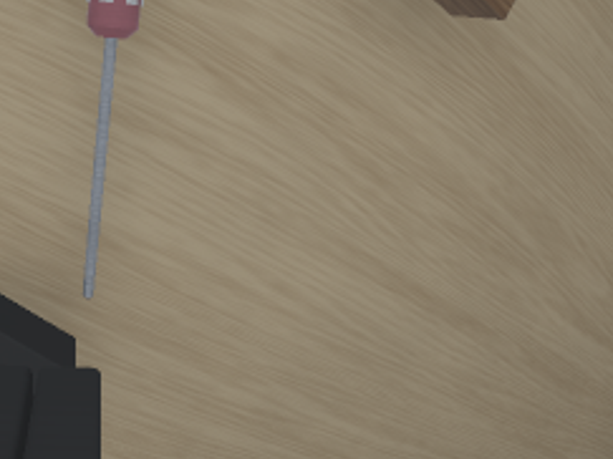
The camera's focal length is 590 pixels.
Relative to the camera, is the screwdriver near (x=112, y=21) nearer than pixel (x=298, y=39)? (Y/N) Answer: Y
Relative to the camera, is pixel (x=36, y=203) nearer than pixel (x=268, y=238)? (Y/N) Answer: Y
In this photo, does pixel (x=251, y=313) lie less than 100 mm from the point the shot was taken from? (Y/N) Answer: N
Work out whether pixel (x=578, y=31) or pixel (x=321, y=26) is the more distant one. Answer: pixel (x=578, y=31)
How far from the camera would you say pixel (x=127, y=354) is? Answer in millimetres. Answer: 199 mm
